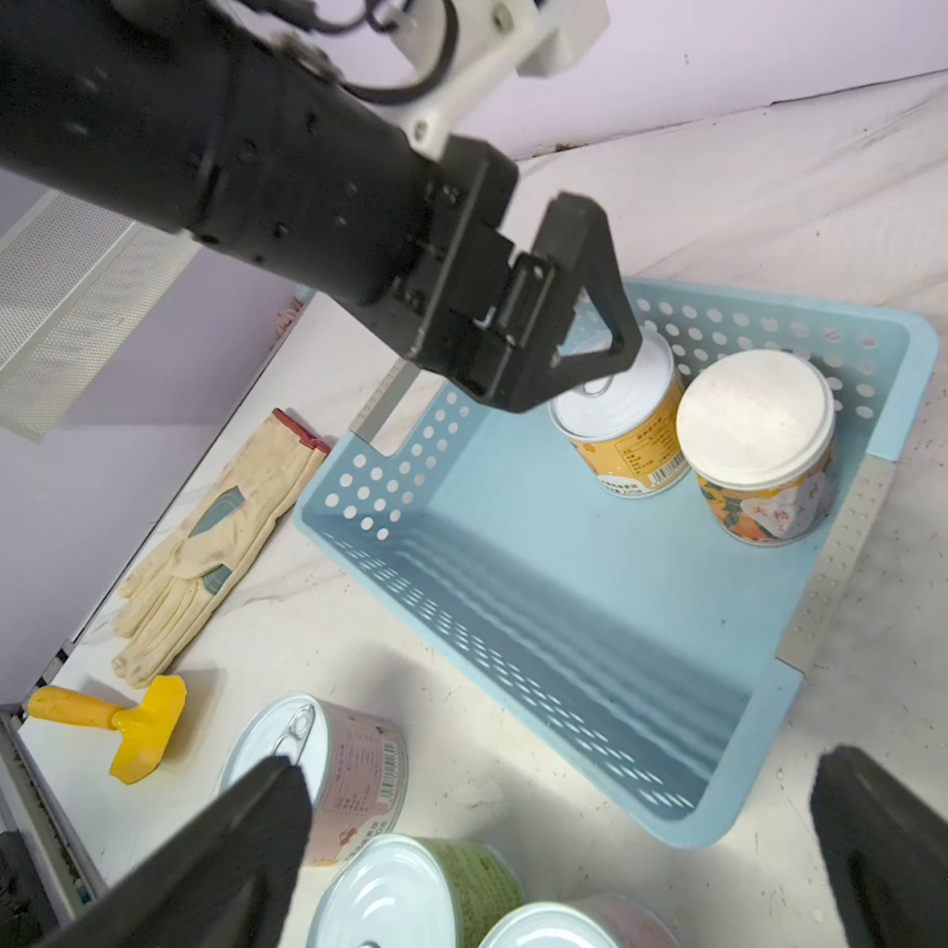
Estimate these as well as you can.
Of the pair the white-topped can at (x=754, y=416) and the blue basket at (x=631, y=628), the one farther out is the blue basket.
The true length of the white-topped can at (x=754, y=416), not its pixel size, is 9.1 centimetres.
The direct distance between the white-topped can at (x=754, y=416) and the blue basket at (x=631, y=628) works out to 12.5 centimetres.
